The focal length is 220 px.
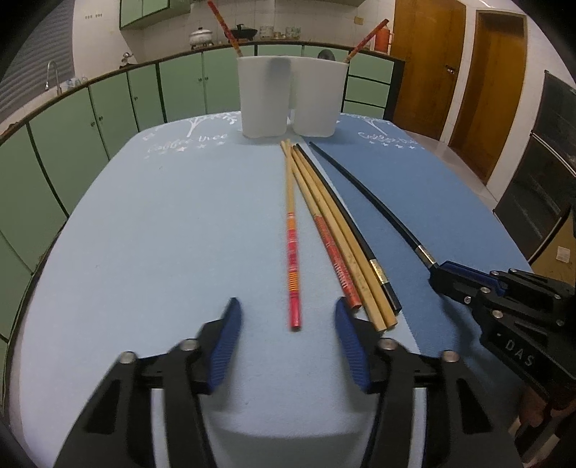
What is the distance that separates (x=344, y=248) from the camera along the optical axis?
0.505 ft

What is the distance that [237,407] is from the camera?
0.286 ft

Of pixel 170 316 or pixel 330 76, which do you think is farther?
pixel 330 76

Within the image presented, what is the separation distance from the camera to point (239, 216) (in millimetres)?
178

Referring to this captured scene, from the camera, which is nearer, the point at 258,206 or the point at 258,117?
the point at 258,206

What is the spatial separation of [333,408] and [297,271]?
88mm

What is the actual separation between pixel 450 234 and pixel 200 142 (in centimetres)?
33.9

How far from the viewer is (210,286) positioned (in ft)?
0.440

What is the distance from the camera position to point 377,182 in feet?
0.743

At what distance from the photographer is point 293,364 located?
105 millimetres

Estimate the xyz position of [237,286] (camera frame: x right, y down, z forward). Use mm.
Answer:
(-32, 26, 135)

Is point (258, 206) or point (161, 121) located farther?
point (161, 121)

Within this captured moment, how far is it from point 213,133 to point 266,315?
0.989 ft

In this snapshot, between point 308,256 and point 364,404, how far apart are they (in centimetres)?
10.3

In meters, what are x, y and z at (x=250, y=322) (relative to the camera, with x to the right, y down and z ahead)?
(-0.022, 0.044, 0.120)

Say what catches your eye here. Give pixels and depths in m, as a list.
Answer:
- light blue mat (162,233): 0.162 m
- red-ended chopstick (292,252): 0.152 m

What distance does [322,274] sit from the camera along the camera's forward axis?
14.4cm

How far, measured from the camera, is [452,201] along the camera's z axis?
221mm
